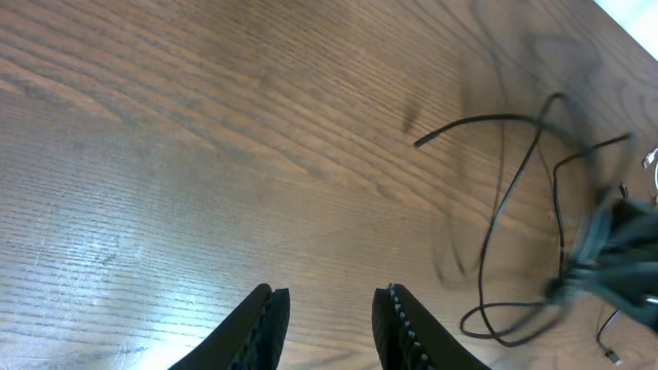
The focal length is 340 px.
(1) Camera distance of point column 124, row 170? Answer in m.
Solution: 0.262 meters from the camera.
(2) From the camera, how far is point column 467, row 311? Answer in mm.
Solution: I'd say 455 millimeters.
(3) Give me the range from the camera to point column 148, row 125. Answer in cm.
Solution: About 26.4 centimeters from the camera.
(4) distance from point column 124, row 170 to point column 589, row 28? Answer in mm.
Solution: Roughly 614 millimeters in a straight line.
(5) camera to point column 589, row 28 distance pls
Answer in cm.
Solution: Depth: 47.5 centimeters.
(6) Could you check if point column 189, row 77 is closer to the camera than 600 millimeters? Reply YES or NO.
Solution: YES.
